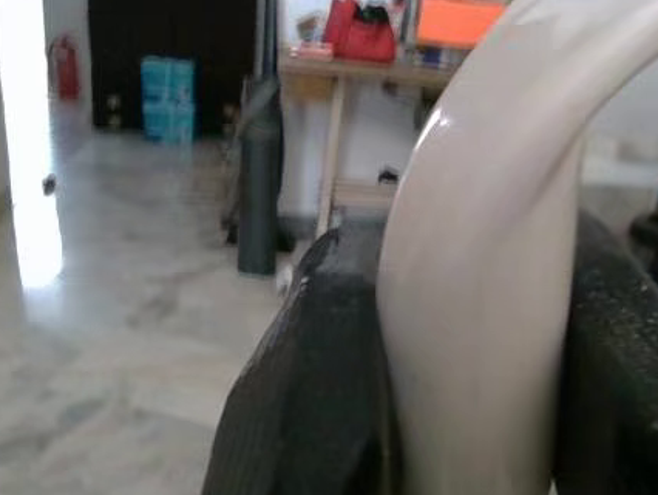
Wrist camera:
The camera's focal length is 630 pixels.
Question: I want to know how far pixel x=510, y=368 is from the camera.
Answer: 64 mm

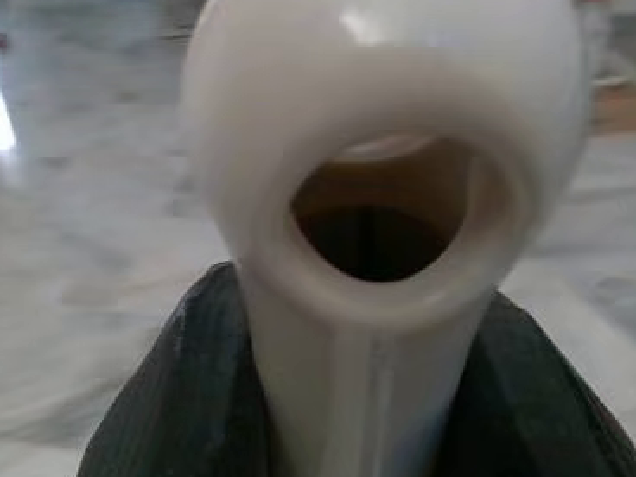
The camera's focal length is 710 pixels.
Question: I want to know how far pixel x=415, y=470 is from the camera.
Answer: 76 mm

